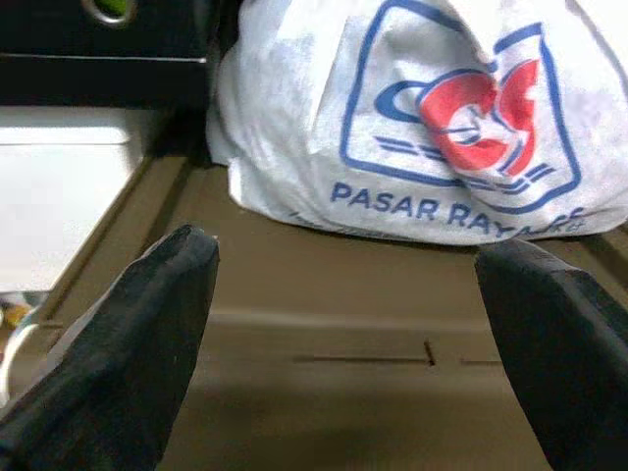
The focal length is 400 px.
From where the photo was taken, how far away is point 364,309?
0.761 ft

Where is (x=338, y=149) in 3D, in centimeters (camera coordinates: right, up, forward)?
(1.4, 4.9, 23.5)

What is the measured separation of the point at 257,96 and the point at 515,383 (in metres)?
0.202

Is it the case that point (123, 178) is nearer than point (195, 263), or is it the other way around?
point (195, 263)

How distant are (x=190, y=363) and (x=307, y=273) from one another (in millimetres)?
173

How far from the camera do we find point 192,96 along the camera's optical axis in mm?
249

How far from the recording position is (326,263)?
10.33 inches

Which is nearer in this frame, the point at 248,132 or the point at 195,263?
the point at 195,263

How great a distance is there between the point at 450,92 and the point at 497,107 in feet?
0.091

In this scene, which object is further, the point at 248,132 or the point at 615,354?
the point at 248,132

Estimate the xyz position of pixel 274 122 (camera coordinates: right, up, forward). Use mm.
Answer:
(-23, 65, 233)

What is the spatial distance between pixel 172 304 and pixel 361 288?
188 mm

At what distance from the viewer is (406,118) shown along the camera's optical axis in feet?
0.743

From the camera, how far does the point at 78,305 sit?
0.651 ft

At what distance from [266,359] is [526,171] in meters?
0.183

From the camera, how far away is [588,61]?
0.232 m

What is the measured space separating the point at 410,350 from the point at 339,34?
0.175 metres

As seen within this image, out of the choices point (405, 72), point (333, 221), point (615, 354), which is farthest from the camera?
point (333, 221)

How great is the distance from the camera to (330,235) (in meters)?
0.282

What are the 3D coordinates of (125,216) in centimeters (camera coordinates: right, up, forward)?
(-12.2, 1.0, 25.6)

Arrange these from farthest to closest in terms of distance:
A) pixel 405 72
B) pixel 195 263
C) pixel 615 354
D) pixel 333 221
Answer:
pixel 333 221, pixel 405 72, pixel 195 263, pixel 615 354

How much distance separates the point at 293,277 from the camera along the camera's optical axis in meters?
0.248

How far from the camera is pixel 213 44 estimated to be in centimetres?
24.6
